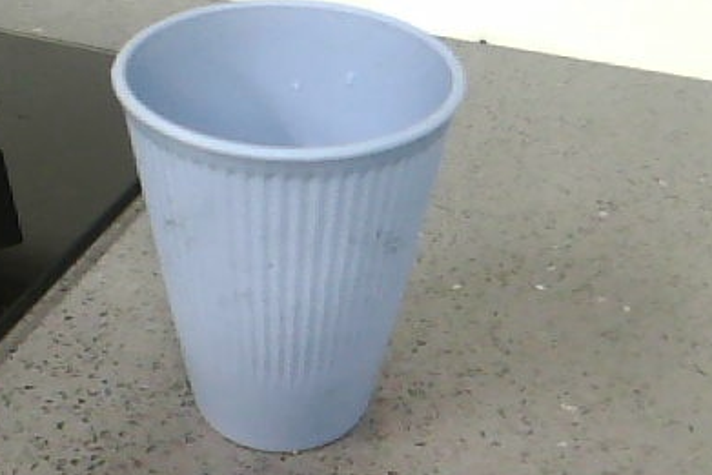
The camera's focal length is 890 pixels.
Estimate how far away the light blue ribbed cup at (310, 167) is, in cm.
24.4
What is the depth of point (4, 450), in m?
0.259
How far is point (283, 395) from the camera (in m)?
0.239
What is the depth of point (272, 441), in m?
0.256
